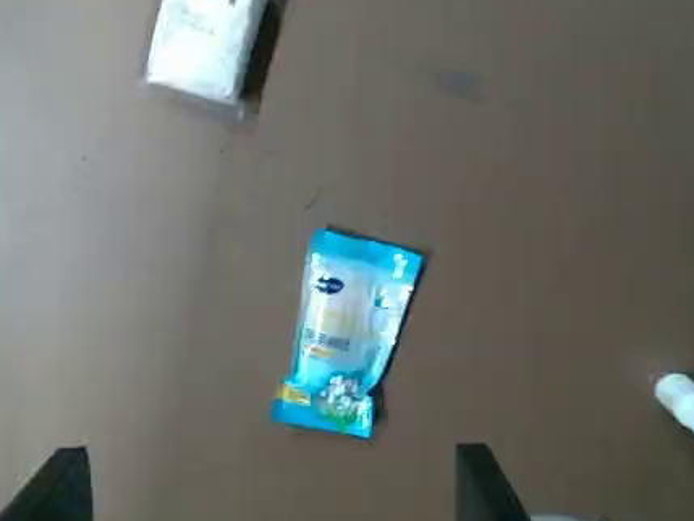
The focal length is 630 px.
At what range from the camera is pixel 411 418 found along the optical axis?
1.888 feet

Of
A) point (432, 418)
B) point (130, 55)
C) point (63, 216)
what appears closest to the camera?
point (130, 55)

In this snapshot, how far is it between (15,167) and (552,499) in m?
0.563

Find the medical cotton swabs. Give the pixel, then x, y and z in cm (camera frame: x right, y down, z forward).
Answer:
(347,334), at (-0.1, 6.2, 53.9)

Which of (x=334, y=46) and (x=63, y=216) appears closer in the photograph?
(x=334, y=46)

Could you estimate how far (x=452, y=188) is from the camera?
0.518 metres

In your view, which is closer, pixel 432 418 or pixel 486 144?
pixel 486 144

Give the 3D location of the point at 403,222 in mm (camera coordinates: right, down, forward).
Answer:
(47, -32, 525)

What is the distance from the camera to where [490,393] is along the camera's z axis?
57.1 centimetres

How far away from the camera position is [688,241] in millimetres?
536

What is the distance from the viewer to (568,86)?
49.7 centimetres

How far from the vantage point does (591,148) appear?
511 millimetres

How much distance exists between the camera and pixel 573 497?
0.602 metres

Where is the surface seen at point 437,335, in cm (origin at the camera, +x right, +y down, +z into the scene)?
(7.8, 6.5, 55.4)

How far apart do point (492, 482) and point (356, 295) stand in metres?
0.413

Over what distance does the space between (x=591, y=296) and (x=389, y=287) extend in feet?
0.569

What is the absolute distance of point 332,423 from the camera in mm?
558

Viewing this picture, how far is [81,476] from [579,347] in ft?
1.640
